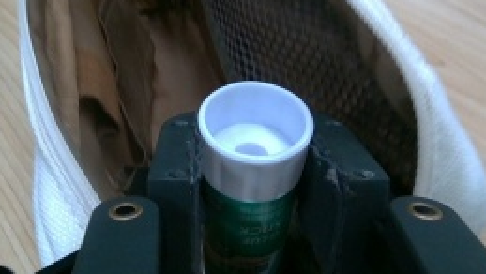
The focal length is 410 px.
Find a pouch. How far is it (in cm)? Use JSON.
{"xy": [248, 30], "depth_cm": 16.1}
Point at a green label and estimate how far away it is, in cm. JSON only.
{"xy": [246, 226], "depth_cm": 9.1}
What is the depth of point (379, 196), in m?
0.073
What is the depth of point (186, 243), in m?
0.074
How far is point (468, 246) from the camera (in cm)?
6.0
